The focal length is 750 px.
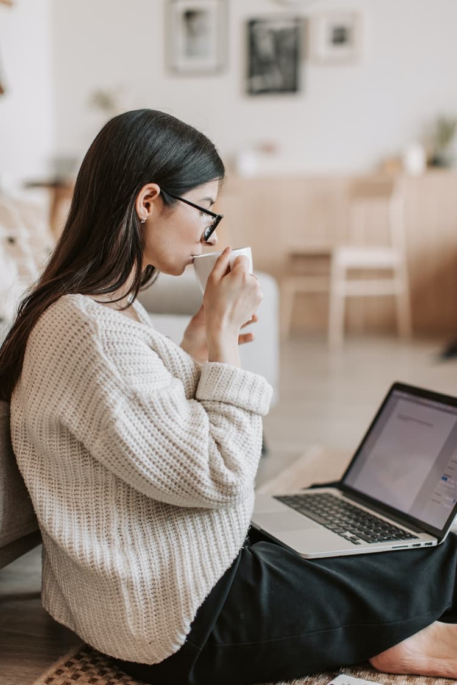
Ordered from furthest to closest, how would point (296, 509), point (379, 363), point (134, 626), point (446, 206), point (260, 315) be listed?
point (446, 206), point (379, 363), point (260, 315), point (296, 509), point (134, 626)

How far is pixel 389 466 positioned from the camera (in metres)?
1.34

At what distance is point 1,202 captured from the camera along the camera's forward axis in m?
2.34

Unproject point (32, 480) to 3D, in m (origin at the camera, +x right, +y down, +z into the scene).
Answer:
(-0.26, 0.18, 0.98)

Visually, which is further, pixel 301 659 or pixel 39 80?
pixel 39 80

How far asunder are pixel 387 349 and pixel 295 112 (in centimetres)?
185

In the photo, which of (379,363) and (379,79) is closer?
(379,363)

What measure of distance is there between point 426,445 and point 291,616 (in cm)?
41

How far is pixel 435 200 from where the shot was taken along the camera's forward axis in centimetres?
479

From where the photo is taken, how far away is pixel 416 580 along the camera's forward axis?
107 cm

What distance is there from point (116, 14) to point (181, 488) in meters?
5.08

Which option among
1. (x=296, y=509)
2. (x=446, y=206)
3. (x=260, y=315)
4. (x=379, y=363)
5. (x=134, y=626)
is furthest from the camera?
(x=446, y=206)

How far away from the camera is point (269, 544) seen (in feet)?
3.59

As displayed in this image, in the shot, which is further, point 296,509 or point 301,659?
point 296,509

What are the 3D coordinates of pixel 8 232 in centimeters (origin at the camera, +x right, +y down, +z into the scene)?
(-67, -33, 227)

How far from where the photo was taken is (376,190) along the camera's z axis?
15.1 ft

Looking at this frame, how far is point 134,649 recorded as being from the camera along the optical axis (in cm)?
96

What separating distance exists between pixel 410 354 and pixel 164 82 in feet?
8.71

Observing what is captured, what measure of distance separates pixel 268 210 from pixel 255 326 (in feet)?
9.95

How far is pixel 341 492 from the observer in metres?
1.41

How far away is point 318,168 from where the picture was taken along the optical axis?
16.7ft

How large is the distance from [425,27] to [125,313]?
445cm

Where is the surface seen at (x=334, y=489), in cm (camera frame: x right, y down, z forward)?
(20, 28, 143)
